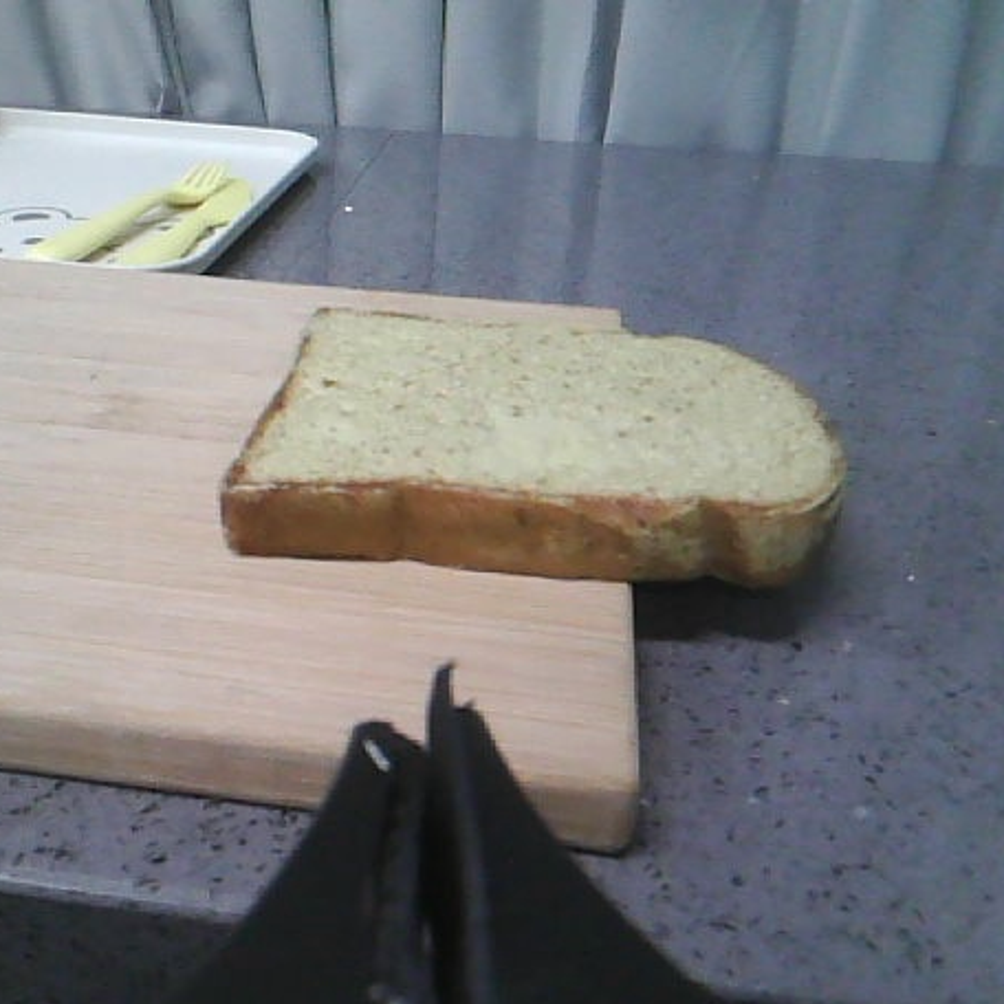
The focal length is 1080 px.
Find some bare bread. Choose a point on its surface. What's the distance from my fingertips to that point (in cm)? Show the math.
Where the fingertips would meet: at (428, 800), depth ≈ 11.7 cm
Bare bread: at (536, 450), depth ≈ 25.6 cm
Forward = object depth - fingertip depth = 25.6 - 11.7 = 13.9 cm
Right of the fingertips ≈ 2.9 cm
Down from the fingertips ≈ -4.4 cm
Total distance = sqrt(forward^2 + right^2 + down^2) = sqrt(13.9^2 + 2.9^2 + (-4.4)^2) = 14.9 cm
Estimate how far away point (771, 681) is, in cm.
23.9
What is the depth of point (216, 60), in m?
0.72
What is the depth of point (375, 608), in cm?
23.0
